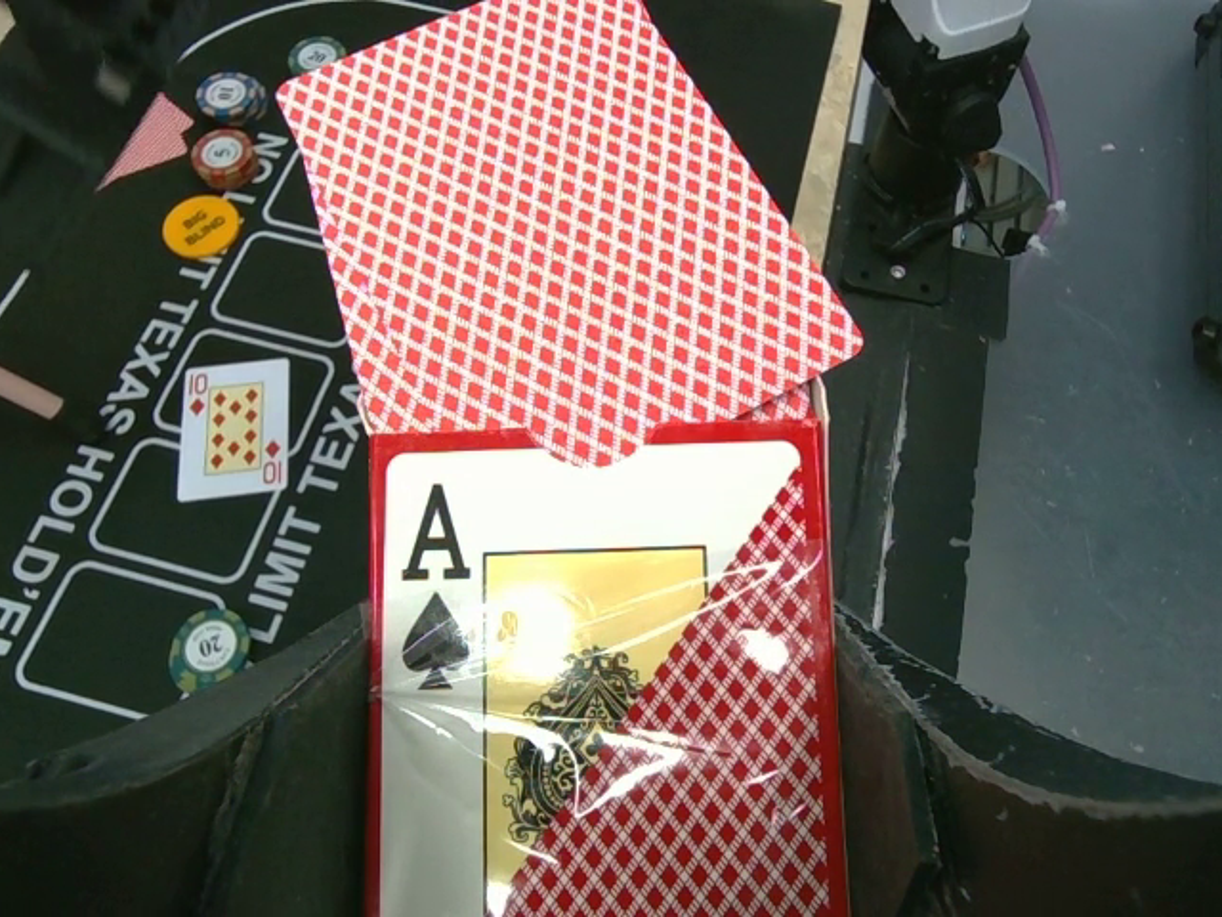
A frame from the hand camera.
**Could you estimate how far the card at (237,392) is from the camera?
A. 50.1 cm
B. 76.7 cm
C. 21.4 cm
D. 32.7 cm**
A.

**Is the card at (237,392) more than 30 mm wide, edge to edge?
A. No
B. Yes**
B.

